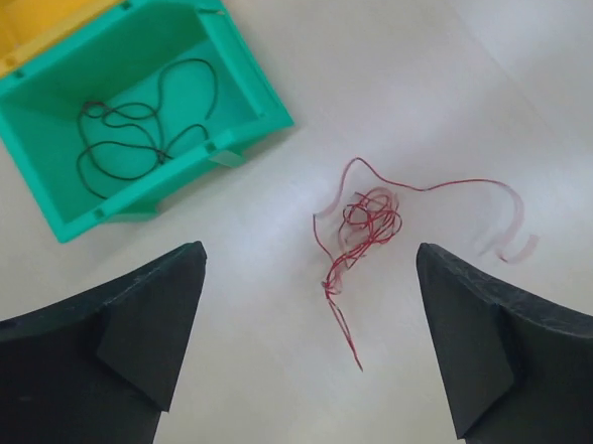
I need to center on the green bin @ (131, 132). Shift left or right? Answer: left
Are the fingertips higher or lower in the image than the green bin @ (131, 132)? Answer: lower
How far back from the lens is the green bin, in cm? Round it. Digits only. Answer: 34
